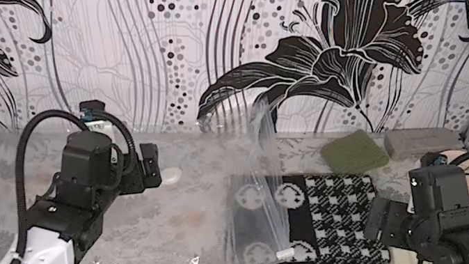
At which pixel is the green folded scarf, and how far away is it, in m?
(354, 152), 1.153 m
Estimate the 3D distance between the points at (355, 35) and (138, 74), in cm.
48.0
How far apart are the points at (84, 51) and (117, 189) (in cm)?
49.3
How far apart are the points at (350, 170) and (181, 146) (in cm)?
39.2
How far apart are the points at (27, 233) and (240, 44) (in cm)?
68.1
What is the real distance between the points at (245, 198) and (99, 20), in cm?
47.2
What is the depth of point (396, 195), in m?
1.123
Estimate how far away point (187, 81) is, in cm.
115.5
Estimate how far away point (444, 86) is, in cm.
117.6
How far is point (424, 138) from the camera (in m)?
1.194
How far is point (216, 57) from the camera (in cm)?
111.2
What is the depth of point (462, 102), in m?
1.204
